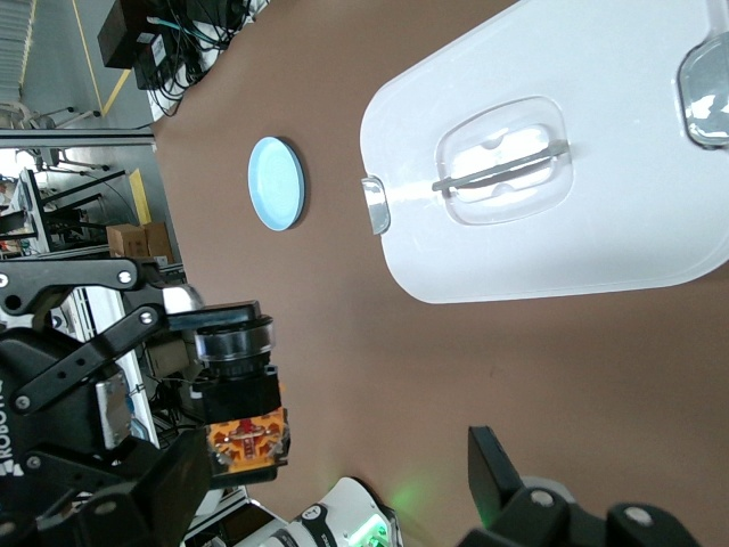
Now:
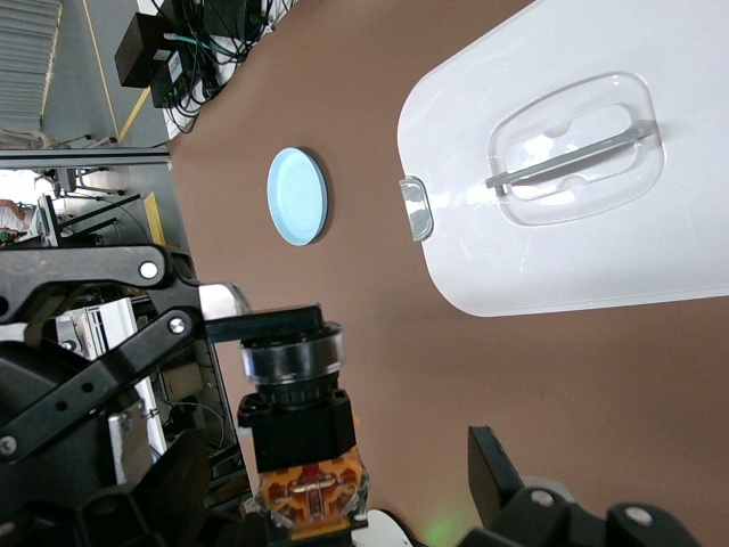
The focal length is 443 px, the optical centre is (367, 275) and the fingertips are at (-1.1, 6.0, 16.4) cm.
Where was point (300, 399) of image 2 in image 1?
[238, 372]
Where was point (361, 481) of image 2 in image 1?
[283, 432]
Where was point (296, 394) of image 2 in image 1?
[235, 369]
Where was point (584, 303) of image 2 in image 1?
[517, 294]
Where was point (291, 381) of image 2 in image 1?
[232, 358]
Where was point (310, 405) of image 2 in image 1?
[246, 376]
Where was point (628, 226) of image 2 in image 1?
[546, 229]
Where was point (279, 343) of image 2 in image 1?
[223, 331]
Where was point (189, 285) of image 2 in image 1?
[156, 287]
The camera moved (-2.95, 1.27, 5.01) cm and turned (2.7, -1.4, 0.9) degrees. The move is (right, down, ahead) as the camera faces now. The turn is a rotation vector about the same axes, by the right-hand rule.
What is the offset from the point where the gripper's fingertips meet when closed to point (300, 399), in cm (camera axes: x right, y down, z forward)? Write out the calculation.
Same point in image 1: (238, 372)
Lens distortion: small
With the camera's turn undone = (238, 372) rotated by (-2.7, 1.4, -0.9) degrees = (250, 395)
Parallax in x = 250 - 300 = -50 px
Pixels from centre = 250 - 367 = -117 px
Depth = (focal length · move right - pixels from centre · move ahead) / parallax = (443 · (-2.95) - (-117) · 5.01) / (-50) = (-1306.85 - (-586.17)) / (-50) = -720.68 / (-50) = 14.4 cm
Right of the camera = (x - centre x) · depth / focal length = (300 - 367) · 14.4 / 443 = -2.2 cm
Down from the camera = (y - centre y) · depth / focal length = (399 - 275) · 14.4 / 443 = 4.0 cm
From the fingertips = (right, down, depth) - fingertips = (-2.2, 4.0, 14.4) - (-1.1, 6.0, 16.4) = (-1.1, -2.0, -2.0) cm
Would the fingertips close on that exact spot? no
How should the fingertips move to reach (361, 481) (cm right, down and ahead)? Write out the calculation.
Same point in image 1: (283, 432)
Lens distortion: small
With the camera's turn undone = (283, 432) rotated by (-2.7, 1.4, -0.9) degrees = (295, 456)
Parallax in x = 295 - 361 = -66 px
Pixels from centre = 295 - 367 = -72 px
Depth = (focal length · move right - pixels from centre · move ahead) / parallax = (443 · (-2.95) - (-72) · 5.01) / (-66) = (-1306.85 - (-360.72)) / (-66) = -946.13 / (-66) = 14.3 cm
Right of the camera = (x - centre x) · depth / focal length = (361 - 367) · 14.3 / 443 = -0.2 cm
Down from the camera = (y - centre y) · depth / focal length = (481 - 275) · 14.3 / 443 = 6.6 cm
From the fingertips = (right, down, depth) - fingertips = (-0.2, 6.6, 14.3) - (-1.1, 6.0, 16.4) = (0.9, 0.6, -2.1) cm
Would the fingertips close on that exact spot? yes
